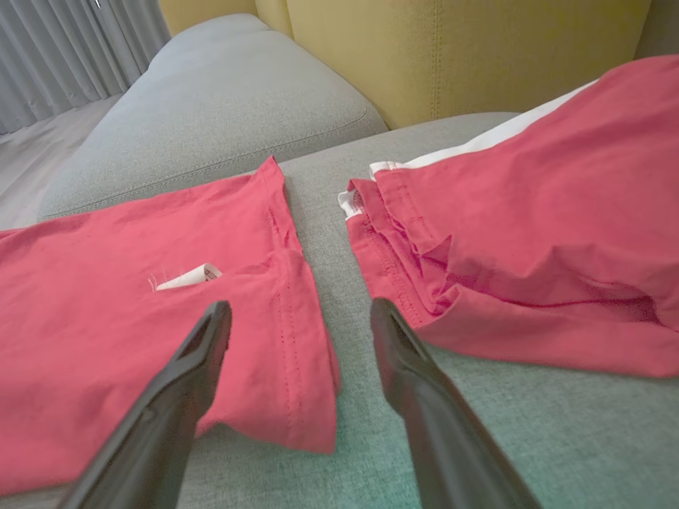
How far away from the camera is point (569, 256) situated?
0.491ft

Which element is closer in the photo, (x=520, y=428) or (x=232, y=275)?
(x=520, y=428)

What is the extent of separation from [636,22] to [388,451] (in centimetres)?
58.4

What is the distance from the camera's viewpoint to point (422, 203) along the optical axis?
21.9 centimetres

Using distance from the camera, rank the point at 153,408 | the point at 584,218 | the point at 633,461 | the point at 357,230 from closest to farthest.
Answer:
1. the point at 153,408
2. the point at 633,461
3. the point at 584,218
4. the point at 357,230

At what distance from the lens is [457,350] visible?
0.142 m

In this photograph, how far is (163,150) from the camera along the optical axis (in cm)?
48.2

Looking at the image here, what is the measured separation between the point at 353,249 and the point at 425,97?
1.173 feet

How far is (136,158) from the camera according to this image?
478 mm

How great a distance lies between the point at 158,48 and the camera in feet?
9.470

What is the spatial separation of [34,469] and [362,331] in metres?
0.147

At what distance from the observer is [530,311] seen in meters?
0.141

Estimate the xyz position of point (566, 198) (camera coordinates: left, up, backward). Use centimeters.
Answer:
(-10.9, 2.7, -18.3)

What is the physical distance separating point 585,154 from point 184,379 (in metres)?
0.218

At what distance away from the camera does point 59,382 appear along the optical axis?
0.434 ft

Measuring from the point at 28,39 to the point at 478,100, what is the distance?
3754 millimetres

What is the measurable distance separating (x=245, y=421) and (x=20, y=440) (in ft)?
0.347

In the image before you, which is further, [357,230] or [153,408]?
[357,230]

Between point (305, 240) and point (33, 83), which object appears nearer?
point (305, 240)

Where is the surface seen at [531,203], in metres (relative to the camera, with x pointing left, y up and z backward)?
(-0.100, 0.026, -0.197)

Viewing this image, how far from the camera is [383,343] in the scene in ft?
0.293

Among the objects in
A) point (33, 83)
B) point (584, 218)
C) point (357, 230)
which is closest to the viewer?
point (584, 218)

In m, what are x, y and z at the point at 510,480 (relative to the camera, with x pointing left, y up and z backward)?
(-0.027, -0.036, -0.055)
